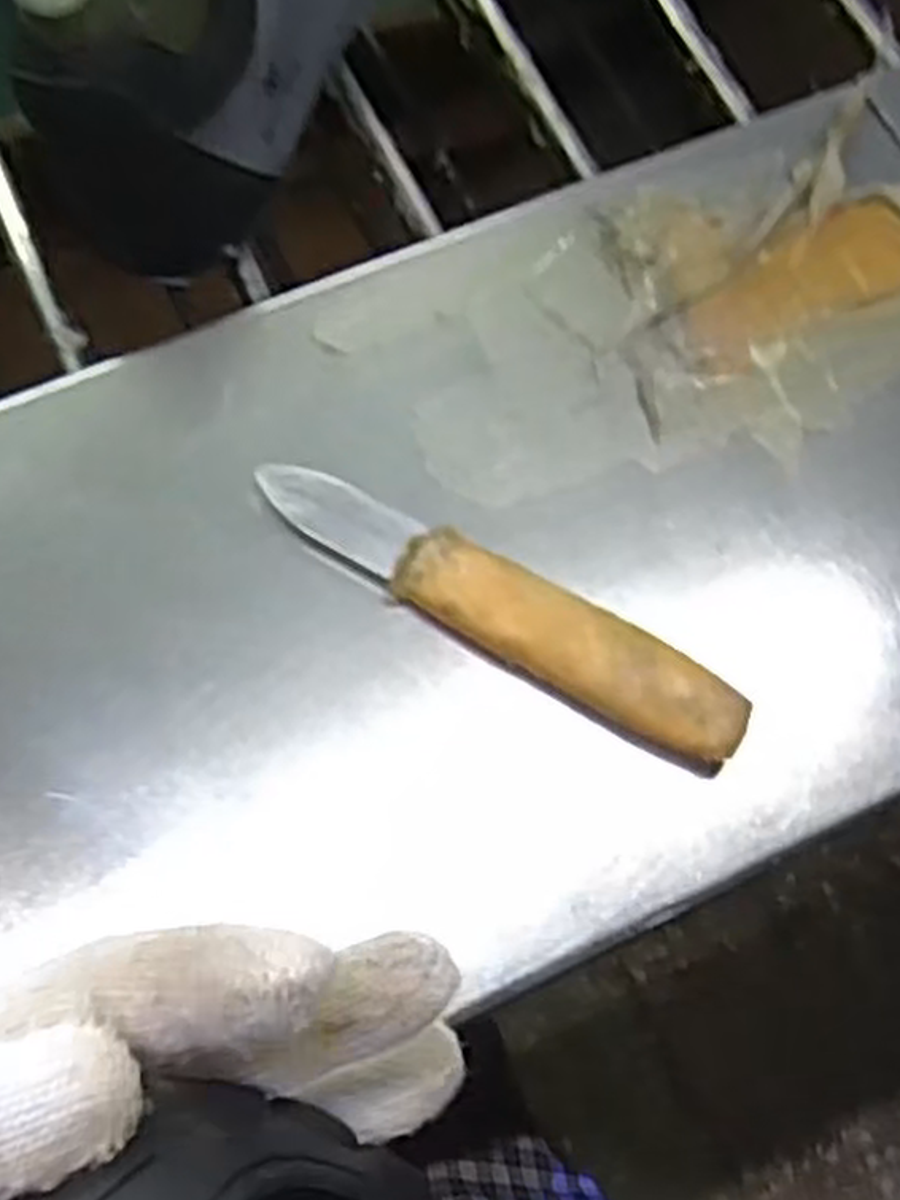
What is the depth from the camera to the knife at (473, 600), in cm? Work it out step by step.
Edges: (255, 468), (742, 744)
Physical span across the view ≈ 16.9 cm
Span in pixels = √((742 − 255)² + (744 − 468)²) = 560 px
Focal length ≈ 1200 px
Depth = focal length × physical span / span in pixels = 1200 × 16.9 / 560 = 36.2 cm
